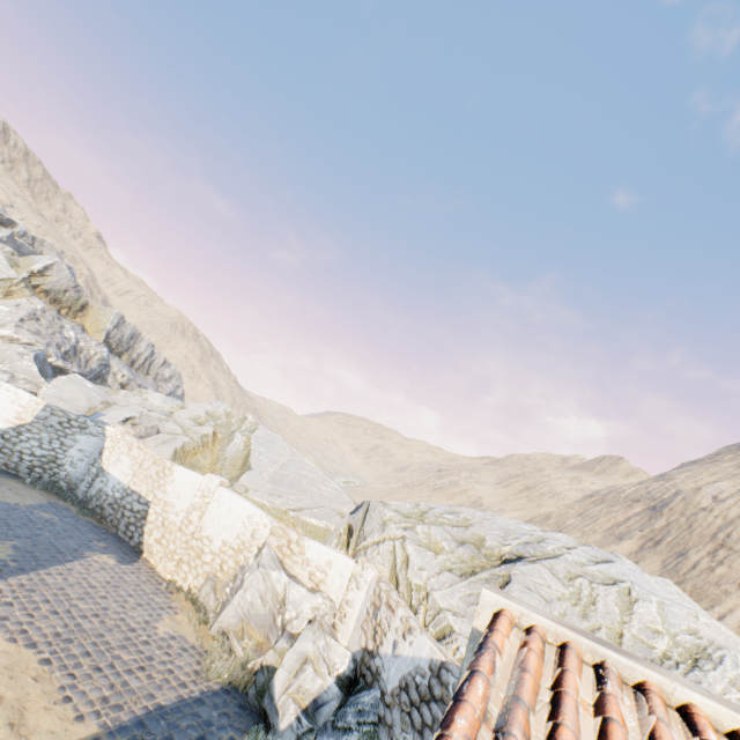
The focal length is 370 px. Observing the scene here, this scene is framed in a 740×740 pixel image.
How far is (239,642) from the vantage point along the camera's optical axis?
9.16 meters

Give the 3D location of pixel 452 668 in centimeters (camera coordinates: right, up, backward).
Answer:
(123, -445, -551)

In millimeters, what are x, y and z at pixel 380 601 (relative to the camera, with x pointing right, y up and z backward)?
(241, -5091, -8125)

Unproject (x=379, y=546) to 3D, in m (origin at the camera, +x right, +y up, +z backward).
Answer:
(0.29, -5.21, -10.94)

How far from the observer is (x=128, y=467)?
14.7 m

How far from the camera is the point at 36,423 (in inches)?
615

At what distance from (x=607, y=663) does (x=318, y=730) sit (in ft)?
23.5

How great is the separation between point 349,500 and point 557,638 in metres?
14.8

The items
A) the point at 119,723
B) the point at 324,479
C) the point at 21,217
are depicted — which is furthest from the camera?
the point at 21,217

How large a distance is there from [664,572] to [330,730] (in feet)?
131

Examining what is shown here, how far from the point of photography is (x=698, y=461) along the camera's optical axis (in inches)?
2731

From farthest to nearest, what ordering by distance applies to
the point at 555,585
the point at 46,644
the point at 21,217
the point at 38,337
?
the point at 21,217 > the point at 38,337 > the point at 555,585 > the point at 46,644

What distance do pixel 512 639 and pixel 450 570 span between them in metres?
8.88

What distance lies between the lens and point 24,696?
576 centimetres

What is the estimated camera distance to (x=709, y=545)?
34.4 m

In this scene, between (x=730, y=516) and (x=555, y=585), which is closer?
(x=555, y=585)

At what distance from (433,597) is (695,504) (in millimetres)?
50138

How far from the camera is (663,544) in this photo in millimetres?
37781

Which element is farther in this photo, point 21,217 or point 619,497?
point 21,217

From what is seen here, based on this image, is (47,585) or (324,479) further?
(324,479)

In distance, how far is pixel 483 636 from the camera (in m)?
2.13

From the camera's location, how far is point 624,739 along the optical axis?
162cm

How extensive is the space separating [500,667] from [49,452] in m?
19.6
